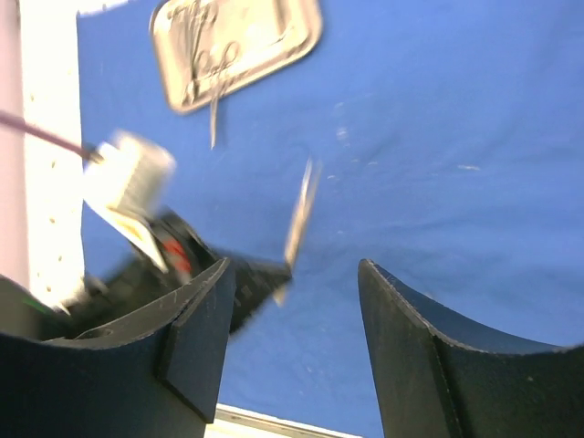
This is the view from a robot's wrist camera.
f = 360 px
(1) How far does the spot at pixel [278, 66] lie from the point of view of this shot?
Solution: 448 mm
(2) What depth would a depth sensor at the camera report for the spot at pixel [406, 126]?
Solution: 388 mm
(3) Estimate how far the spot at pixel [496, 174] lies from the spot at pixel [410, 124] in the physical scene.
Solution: 102 mm
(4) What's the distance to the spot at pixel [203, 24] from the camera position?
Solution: 494 mm
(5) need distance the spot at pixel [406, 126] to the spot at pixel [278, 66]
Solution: 180 mm
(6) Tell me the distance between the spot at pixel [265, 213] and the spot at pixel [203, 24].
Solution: 281 mm
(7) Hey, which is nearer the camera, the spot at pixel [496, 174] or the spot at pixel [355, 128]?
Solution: the spot at pixel [496, 174]
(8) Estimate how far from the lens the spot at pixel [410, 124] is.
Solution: 387 mm
